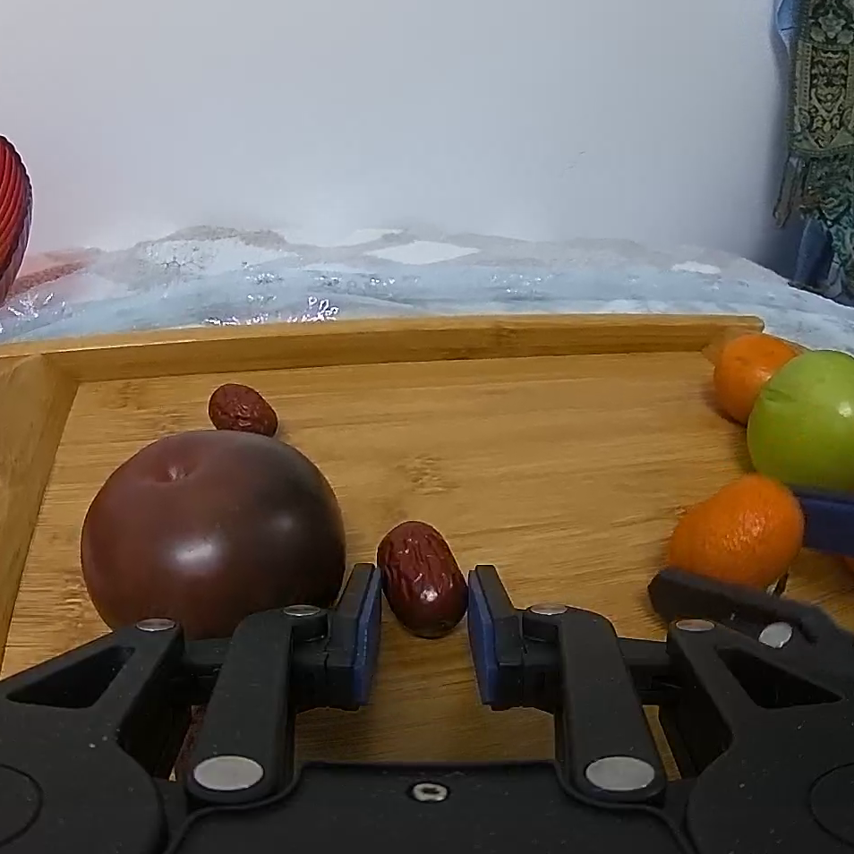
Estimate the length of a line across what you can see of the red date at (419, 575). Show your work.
Real size ≈ 3.0 cm
Edge pixels: (395, 528), (448, 631)
Size in pixels = √((448 − 395)² + (631 − 528)²) = 116 px
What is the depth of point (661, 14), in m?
0.529
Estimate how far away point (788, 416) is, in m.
0.211
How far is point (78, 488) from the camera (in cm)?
20.3
